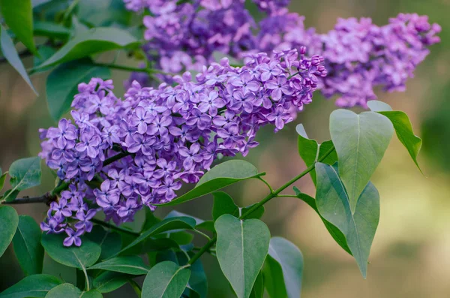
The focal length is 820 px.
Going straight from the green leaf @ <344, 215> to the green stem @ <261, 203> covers 56 mm.
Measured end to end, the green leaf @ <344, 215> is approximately 71 mm.
